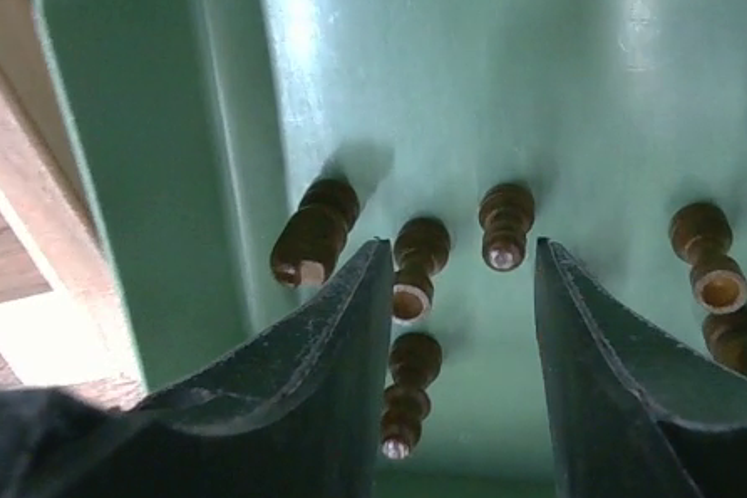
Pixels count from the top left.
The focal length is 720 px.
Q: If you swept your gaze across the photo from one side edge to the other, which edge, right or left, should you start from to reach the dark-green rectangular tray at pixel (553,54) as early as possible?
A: Right.
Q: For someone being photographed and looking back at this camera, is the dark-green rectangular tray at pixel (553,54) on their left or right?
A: Left.
